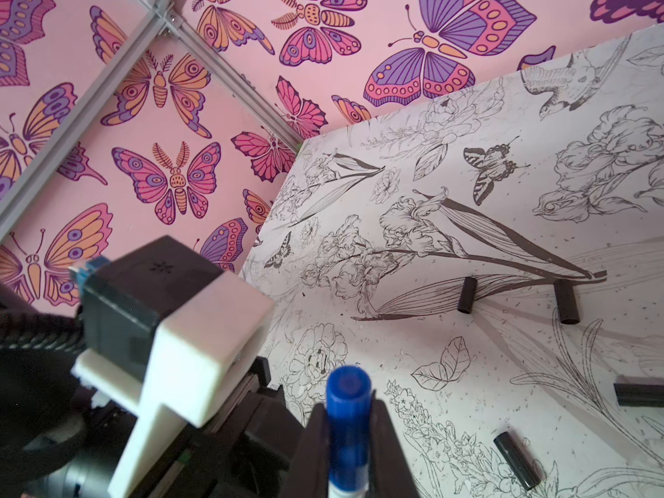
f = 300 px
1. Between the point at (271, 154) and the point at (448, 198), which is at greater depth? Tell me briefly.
Looks like the point at (271, 154).
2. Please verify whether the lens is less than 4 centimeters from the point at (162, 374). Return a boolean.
False
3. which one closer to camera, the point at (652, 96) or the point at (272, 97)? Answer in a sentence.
The point at (652, 96) is closer to the camera.
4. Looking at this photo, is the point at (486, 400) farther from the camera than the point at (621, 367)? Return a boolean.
True
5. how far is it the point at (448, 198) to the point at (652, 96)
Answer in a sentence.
They're about 21 centimeters apart.
